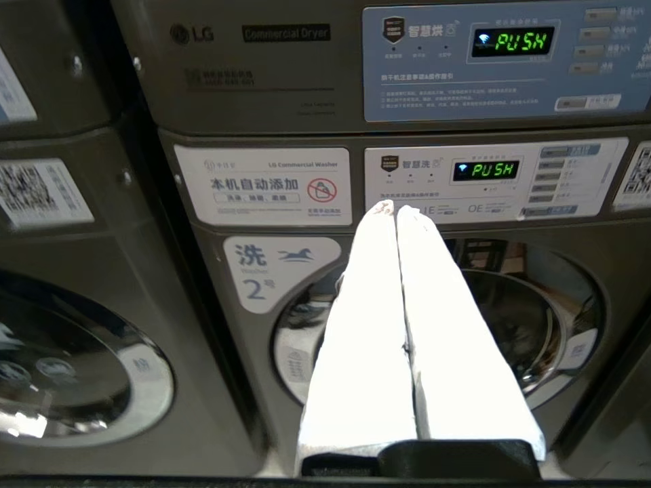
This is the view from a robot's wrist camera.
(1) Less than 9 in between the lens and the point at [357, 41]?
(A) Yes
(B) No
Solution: B
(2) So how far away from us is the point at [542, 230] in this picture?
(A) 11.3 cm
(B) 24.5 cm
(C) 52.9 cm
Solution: C
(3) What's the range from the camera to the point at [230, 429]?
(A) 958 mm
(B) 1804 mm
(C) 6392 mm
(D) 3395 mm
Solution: A
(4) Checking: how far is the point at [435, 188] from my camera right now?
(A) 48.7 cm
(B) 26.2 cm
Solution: A
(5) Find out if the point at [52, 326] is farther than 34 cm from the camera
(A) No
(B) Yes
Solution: B
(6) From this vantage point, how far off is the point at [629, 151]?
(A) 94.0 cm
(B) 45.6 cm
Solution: B
